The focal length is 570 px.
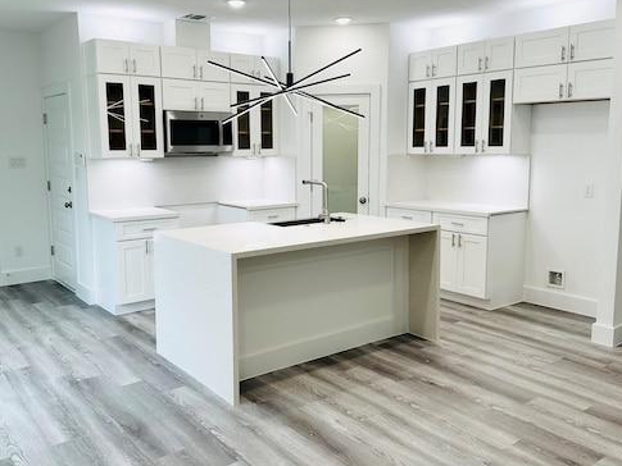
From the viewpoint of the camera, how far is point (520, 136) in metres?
5.19

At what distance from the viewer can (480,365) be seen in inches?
156

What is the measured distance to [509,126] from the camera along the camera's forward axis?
5095 mm

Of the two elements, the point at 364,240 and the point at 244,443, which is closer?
the point at 244,443

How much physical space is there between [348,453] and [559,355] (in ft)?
6.84

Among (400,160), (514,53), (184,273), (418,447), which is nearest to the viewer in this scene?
(418,447)

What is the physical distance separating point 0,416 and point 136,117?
287 centimetres

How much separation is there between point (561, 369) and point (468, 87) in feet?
8.97

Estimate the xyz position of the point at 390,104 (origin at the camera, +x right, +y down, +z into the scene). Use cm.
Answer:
(81, -132, 577)

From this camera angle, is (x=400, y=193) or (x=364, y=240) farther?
(x=400, y=193)

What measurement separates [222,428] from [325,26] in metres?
4.18

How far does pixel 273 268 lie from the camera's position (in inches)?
144

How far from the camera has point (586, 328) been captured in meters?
4.74

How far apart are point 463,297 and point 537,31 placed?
8.10ft

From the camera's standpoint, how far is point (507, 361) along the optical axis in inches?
159

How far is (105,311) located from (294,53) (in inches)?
125

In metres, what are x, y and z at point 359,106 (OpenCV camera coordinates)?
(0.50, -1.30, 5.77)

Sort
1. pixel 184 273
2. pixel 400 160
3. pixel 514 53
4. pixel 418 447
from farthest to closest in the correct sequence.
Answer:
pixel 400 160 → pixel 514 53 → pixel 184 273 → pixel 418 447

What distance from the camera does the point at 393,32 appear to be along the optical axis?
5719 mm

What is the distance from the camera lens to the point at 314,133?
5902 millimetres

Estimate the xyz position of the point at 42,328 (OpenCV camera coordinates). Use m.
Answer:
(-2.23, 0.79, 4.66)

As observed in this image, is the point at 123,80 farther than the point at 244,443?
Yes

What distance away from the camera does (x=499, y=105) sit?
517 cm
